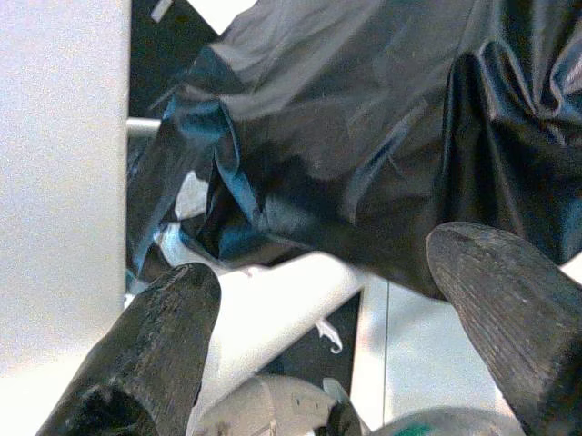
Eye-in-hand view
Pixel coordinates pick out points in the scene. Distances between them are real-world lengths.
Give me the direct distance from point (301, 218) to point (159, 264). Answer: About 5.7 in
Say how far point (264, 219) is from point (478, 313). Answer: About 7.2 in
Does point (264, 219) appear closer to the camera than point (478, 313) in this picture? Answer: No
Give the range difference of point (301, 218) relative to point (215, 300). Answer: About 5.5 in
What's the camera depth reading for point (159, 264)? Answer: About 12.2 in
